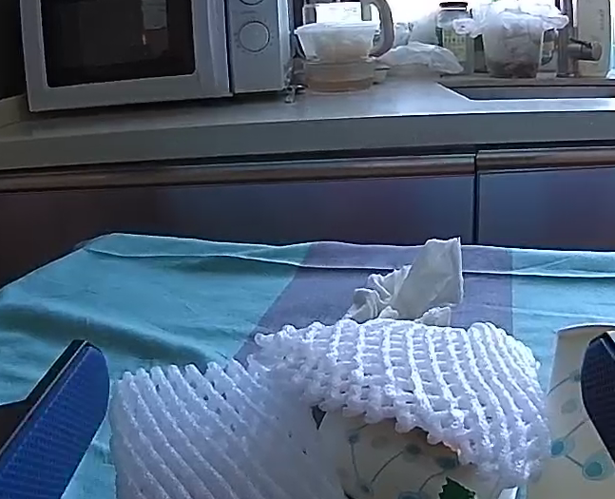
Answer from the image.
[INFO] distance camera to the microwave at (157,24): 84.3 cm
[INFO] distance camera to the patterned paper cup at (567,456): 17.5 cm
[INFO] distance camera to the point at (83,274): 47.8 cm
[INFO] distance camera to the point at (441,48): 113.4 cm
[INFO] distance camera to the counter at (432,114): 68.3 cm
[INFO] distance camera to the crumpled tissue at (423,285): 32.0 cm
